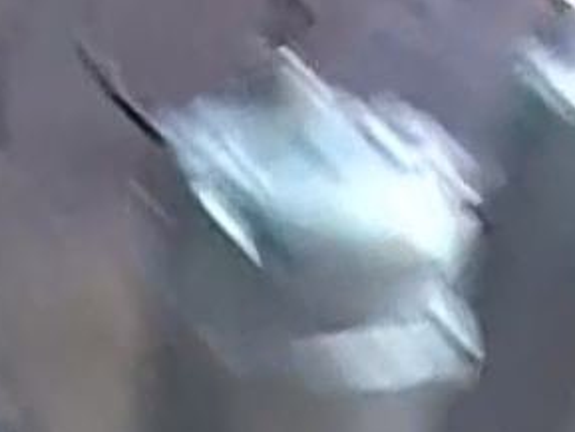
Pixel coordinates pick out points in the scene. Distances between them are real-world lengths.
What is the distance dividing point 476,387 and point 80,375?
0.977ft

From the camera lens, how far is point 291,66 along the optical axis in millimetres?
669

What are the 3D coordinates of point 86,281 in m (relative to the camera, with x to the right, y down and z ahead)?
(-0.125, 0.041, 0.971)

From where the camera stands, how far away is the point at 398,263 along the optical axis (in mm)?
637

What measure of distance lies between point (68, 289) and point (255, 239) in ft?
1.235

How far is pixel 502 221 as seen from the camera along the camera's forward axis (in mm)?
765

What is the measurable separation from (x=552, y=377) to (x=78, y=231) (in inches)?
13.18

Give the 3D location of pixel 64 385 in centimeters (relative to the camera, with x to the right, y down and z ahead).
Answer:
(-14.2, 10.8, 98.8)

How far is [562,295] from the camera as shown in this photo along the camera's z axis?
0.768 meters

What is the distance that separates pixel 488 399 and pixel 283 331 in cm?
19.2

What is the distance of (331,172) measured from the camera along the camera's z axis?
0.639 meters

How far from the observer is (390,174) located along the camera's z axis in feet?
2.107

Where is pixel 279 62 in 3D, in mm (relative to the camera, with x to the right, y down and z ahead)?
(-4, -64, 669)

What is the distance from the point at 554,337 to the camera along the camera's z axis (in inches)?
30.46

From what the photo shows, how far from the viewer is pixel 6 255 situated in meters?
0.976

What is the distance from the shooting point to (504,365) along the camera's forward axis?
0.784 meters
